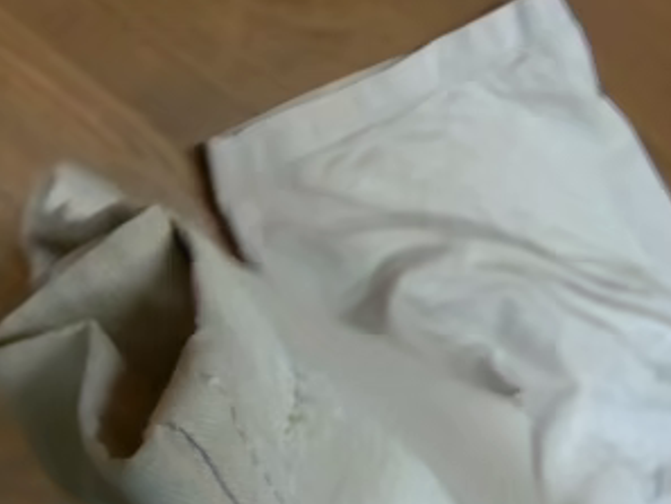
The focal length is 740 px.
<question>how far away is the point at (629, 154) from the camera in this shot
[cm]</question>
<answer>50.7cm.</answer>
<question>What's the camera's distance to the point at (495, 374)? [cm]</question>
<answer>43.6cm.</answer>
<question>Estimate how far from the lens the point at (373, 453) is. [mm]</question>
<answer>386mm.</answer>
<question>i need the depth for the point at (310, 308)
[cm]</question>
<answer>39.2cm.</answer>
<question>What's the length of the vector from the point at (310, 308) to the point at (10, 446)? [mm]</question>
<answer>165mm.</answer>
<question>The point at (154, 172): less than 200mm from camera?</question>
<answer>No.</answer>
